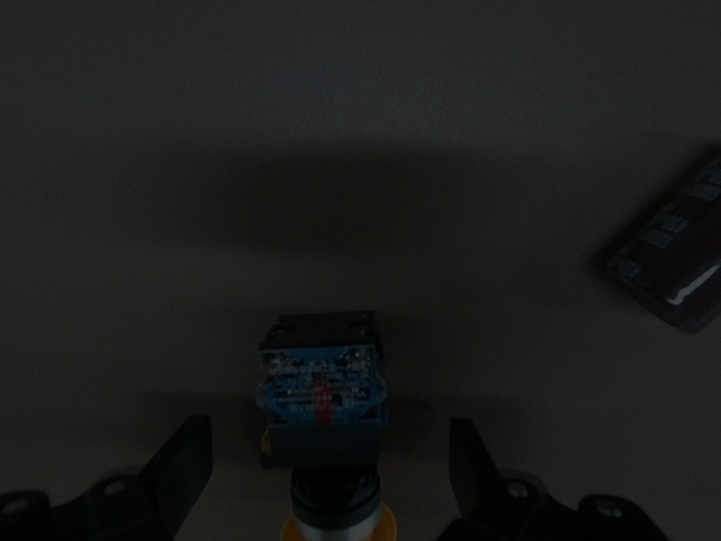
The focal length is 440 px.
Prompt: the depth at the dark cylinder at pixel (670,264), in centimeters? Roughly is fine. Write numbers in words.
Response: Eleven centimetres

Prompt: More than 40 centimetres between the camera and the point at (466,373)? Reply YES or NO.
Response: NO

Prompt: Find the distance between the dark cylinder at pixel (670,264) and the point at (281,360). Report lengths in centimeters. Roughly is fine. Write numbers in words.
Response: Eleven centimetres

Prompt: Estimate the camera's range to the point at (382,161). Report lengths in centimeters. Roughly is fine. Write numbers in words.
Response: Thirteen centimetres

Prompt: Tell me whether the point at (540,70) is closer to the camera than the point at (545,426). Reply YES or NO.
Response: YES

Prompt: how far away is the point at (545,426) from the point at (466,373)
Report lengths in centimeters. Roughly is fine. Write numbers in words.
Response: Four centimetres

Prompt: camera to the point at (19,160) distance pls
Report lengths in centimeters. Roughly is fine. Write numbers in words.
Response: Fourteen centimetres

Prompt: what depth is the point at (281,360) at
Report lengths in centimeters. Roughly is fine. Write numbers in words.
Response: Twelve centimetres

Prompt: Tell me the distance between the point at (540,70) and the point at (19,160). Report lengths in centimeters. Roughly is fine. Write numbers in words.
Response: Sixteen centimetres

